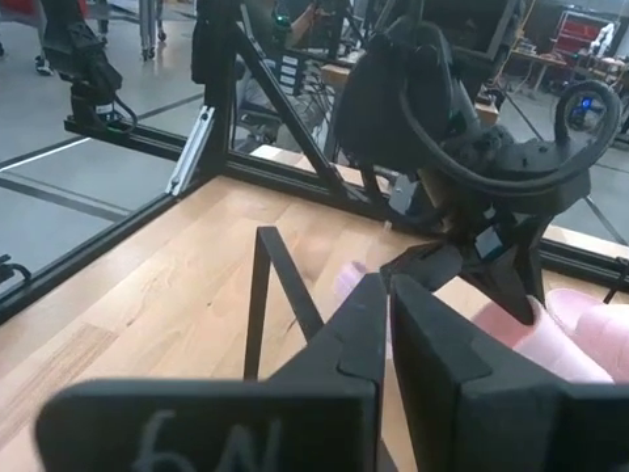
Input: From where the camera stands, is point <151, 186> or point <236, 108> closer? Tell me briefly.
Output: Between point <151, 186> and point <236, 108>, the one that comes first in depth is point <236, 108>.
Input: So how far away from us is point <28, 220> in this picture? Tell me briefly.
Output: The z-distance from the camera to point <28, 220> is 196 cm.
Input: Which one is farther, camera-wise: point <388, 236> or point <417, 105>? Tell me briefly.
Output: As for point <388, 236> and point <417, 105>, the farther away is point <388, 236>.
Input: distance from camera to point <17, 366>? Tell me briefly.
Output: Along the camera's viewing axis, point <17, 366> is 34 cm out.
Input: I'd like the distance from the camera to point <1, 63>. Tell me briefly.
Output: Point <1, 63> lies at roughly 375 cm from the camera.
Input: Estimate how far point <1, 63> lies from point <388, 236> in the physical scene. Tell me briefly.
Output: The estimated distance from point <1, 63> to point <388, 236> is 444 cm.
